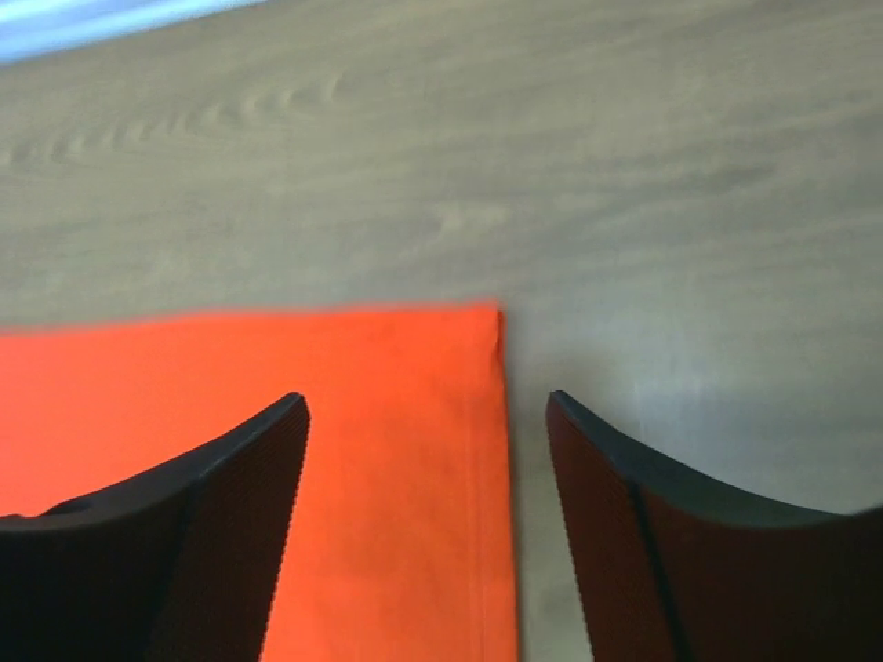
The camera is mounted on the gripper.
distance camera to the orange fabric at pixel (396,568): 22.0 centimeters.
the orange fabric lateral displacement from the jaws: Left by 1.4 centimeters.
